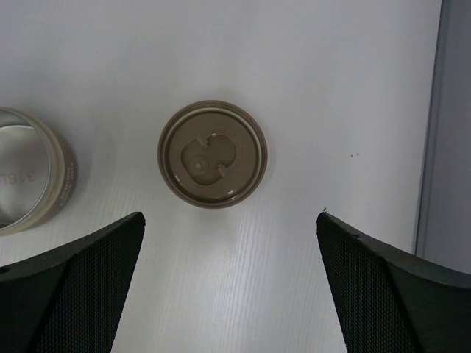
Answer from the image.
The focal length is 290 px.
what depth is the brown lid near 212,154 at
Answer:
31.8 cm
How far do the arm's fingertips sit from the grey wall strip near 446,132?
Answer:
35.8 cm
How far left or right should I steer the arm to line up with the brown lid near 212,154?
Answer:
left 2.1 cm
